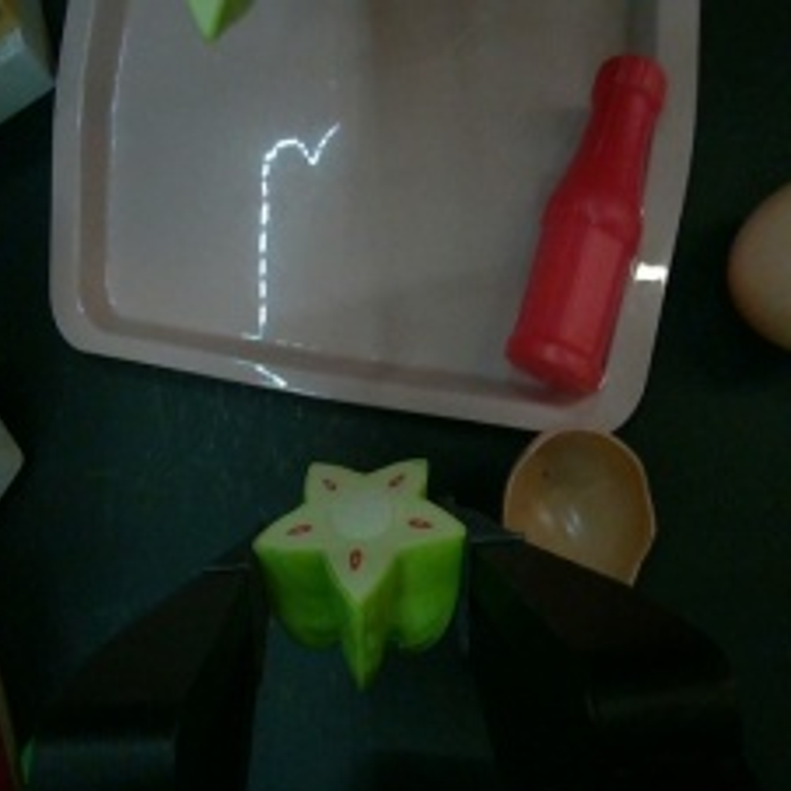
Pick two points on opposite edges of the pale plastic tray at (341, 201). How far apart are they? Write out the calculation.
Real size ≈ 21.6 cm
Opposite edges: (54, 215), (677, 215)
Apparent size = 677 - 54 = 623 px
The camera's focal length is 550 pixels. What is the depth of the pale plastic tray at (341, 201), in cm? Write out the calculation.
Depth = focal length × real size / apparent size = 550 × 21.6 / 623 = 19.1 cm
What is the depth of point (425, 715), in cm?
19.6
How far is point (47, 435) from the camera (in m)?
0.217
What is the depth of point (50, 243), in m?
0.215
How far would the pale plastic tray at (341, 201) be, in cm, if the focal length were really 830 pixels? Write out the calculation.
Depth = focal length × real size / apparent size = 830 × 21.6 / 623 = 28.8 cm
